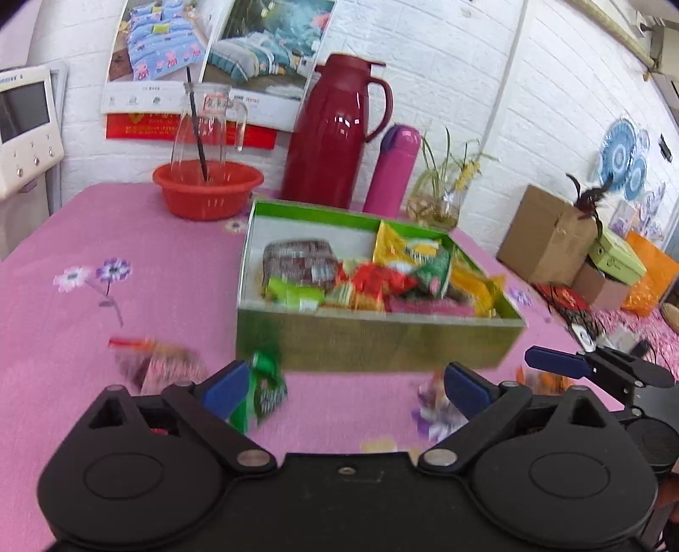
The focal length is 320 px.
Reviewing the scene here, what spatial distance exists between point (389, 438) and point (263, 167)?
0.546 m

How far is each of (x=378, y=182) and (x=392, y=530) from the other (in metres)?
0.529

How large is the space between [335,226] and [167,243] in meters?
0.228

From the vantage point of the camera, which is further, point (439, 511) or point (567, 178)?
point (567, 178)

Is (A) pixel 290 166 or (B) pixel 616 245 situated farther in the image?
(B) pixel 616 245

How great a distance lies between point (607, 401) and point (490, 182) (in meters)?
0.612

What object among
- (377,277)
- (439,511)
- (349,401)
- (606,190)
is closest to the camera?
(439,511)

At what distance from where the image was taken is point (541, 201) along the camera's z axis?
728 millimetres

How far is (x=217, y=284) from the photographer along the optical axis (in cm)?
32.9

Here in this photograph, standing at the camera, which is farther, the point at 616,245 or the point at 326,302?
the point at 616,245

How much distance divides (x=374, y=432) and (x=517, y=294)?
418 mm

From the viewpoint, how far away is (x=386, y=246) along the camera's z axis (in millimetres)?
413

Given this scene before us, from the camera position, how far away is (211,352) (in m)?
0.251

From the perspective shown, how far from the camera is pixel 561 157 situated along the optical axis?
733 millimetres

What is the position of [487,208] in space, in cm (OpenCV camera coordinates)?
(38.2, -22.5, 78.4)

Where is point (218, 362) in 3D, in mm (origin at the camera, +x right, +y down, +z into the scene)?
(-107, 59, 243)

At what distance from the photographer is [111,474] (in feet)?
0.142

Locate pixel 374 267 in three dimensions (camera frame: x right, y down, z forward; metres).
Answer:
(0.024, -0.021, 0.283)

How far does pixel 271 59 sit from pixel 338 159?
0.234 m

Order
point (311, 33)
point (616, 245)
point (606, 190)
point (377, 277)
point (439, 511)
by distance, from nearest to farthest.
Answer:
point (439, 511)
point (377, 277)
point (311, 33)
point (606, 190)
point (616, 245)

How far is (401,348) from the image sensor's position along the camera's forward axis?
263 mm

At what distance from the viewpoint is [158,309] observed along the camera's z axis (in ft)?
0.888

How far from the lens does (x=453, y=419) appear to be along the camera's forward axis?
255mm
